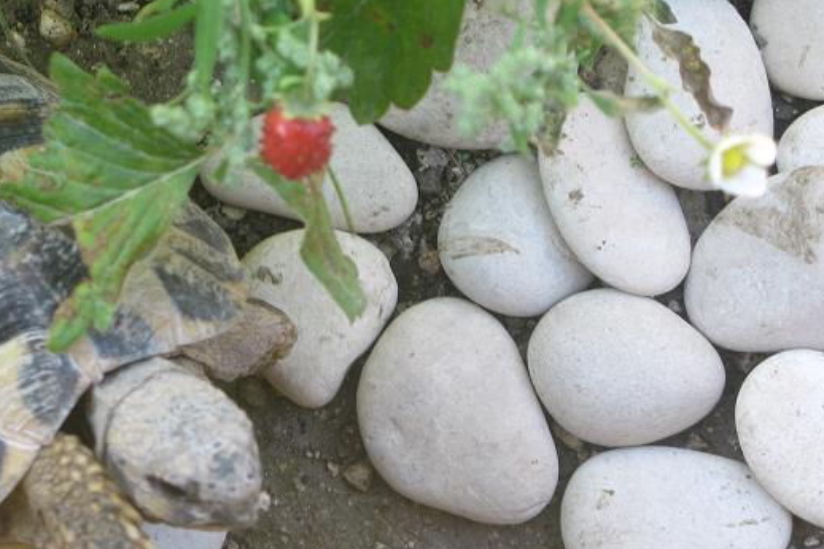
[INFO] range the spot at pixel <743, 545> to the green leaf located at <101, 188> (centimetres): 19.6
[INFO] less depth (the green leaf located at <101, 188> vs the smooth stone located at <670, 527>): green leaf
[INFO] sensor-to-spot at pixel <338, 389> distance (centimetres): 49.0
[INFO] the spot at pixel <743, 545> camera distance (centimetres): 46.0
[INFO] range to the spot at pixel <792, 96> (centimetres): 49.0
